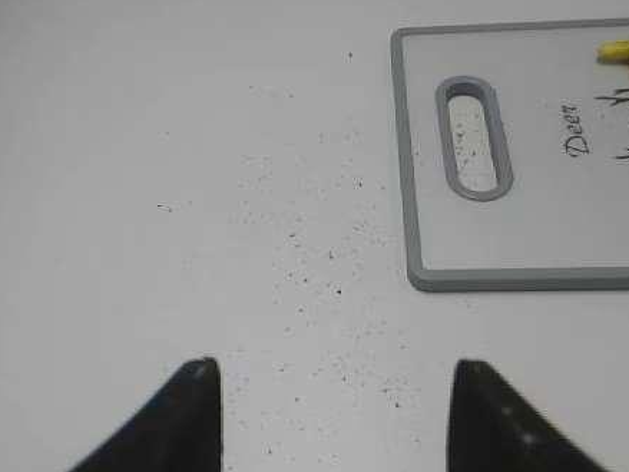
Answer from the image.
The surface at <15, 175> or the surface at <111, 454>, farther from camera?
the surface at <15, 175>
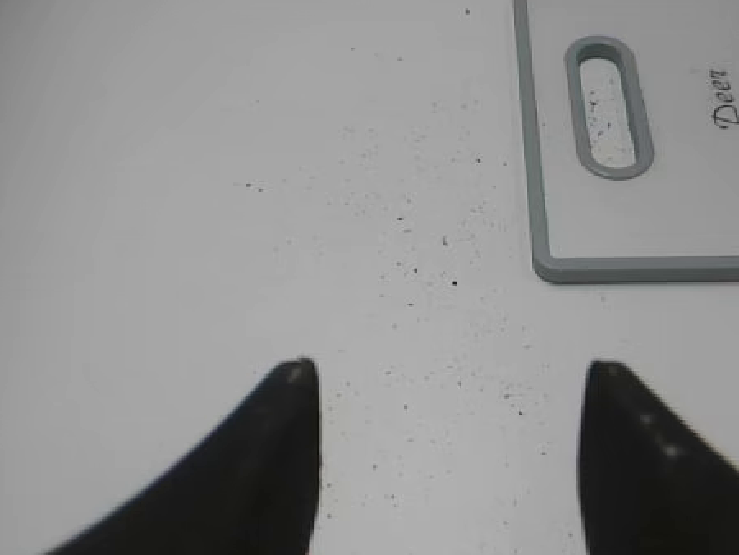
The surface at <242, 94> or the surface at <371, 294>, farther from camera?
the surface at <242, 94>
